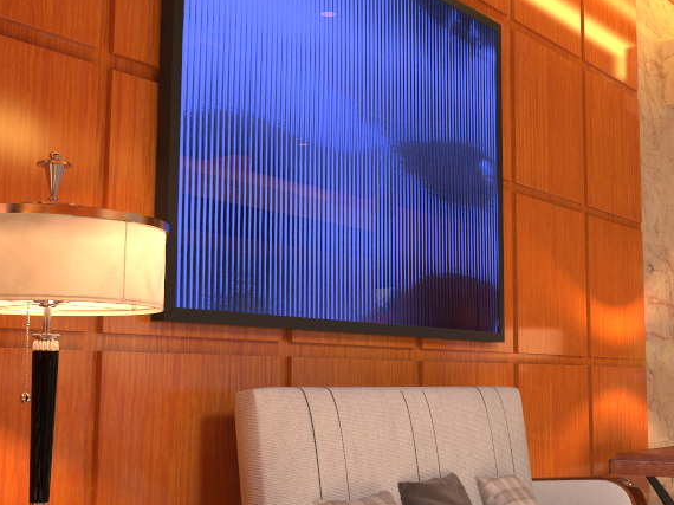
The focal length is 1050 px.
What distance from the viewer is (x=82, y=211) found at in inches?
75.4

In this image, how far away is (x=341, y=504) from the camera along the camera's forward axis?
3.11 metres

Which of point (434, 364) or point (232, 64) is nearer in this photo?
point (232, 64)

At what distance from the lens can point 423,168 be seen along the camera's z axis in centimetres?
418

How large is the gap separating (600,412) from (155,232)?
12.9ft

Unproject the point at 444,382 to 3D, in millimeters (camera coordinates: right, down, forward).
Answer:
(440, 534, 4289)

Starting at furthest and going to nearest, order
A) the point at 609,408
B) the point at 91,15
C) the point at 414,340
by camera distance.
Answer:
the point at 609,408, the point at 414,340, the point at 91,15

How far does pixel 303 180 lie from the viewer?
358 cm

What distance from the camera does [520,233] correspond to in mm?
4903

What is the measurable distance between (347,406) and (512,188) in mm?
1926

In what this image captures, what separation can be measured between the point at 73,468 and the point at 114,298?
3.46 feet

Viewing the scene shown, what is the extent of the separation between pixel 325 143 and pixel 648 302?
325cm

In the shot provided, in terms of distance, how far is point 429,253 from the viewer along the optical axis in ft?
13.7

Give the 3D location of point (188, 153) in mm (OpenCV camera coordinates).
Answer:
(-443, -298, 3164)

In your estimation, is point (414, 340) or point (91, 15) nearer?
point (91, 15)

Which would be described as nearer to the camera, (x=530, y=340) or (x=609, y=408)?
(x=530, y=340)

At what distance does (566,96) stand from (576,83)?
16 cm

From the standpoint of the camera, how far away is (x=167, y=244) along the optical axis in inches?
121

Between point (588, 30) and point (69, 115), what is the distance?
3597mm

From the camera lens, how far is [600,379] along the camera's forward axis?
5.49 m

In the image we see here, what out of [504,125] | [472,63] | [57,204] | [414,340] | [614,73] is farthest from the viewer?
[614,73]

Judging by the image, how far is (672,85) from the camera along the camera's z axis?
21.8ft

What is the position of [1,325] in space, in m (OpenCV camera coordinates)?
(-0.84, 0.18, 2.69)
